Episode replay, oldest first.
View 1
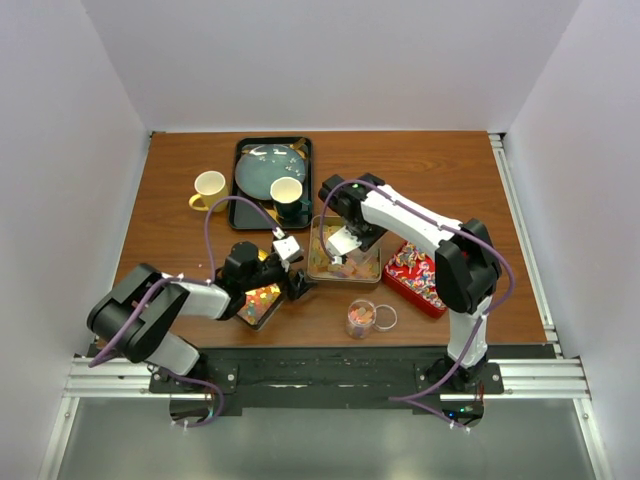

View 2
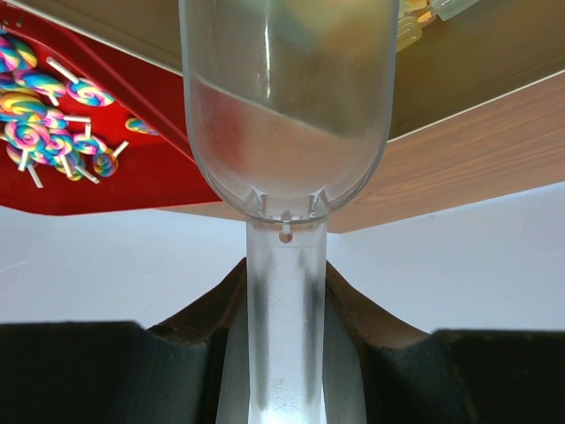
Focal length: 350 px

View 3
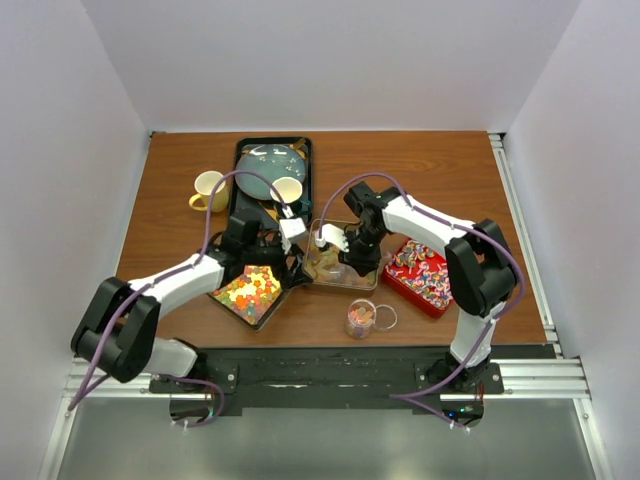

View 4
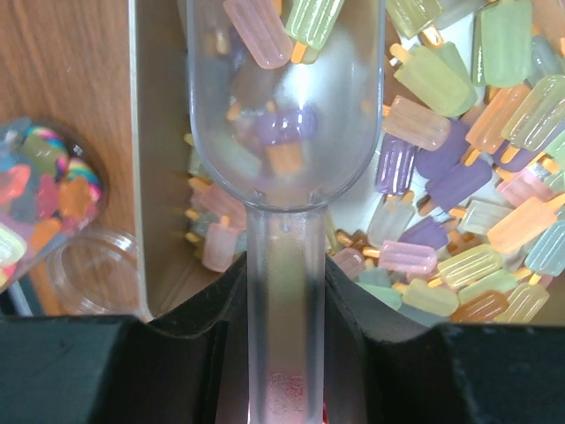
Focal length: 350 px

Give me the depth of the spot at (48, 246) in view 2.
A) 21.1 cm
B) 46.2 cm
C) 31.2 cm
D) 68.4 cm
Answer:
B
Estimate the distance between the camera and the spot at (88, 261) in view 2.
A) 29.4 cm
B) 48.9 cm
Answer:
B
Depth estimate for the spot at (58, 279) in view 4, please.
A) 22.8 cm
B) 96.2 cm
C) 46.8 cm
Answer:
A
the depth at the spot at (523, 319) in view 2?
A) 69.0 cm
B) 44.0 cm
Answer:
B
